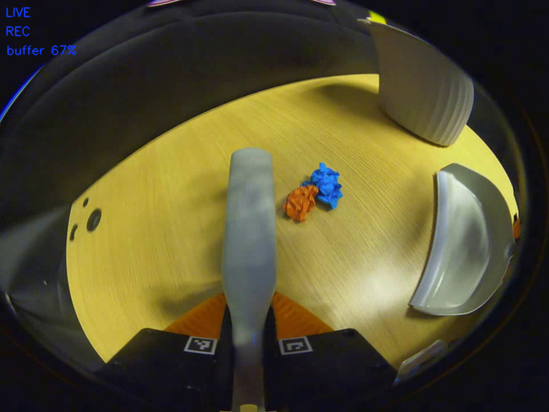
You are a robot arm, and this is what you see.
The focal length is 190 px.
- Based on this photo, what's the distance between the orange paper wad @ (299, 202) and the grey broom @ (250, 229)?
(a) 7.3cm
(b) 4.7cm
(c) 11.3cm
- (a) 7.3cm
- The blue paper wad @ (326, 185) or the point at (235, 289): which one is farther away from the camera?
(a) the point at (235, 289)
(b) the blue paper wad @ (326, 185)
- (b) the blue paper wad @ (326, 185)
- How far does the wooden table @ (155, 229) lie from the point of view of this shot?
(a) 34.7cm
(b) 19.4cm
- (b) 19.4cm
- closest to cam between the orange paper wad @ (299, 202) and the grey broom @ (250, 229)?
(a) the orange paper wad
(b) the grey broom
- (b) the grey broom
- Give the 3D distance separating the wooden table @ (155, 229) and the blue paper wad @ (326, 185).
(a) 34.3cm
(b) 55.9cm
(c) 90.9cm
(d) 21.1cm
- (d) 21.1cm
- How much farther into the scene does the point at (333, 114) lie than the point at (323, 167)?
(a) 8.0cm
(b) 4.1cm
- (a) 8.0cm
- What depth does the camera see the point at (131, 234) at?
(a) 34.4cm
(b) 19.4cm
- (b) 19.4cm
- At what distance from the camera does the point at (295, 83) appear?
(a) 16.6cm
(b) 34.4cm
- (b) 34.4cm
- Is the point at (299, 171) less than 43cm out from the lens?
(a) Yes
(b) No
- (a) Yes
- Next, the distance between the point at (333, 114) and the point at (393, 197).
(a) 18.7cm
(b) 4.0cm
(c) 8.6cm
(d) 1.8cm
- (a) 18.7cm
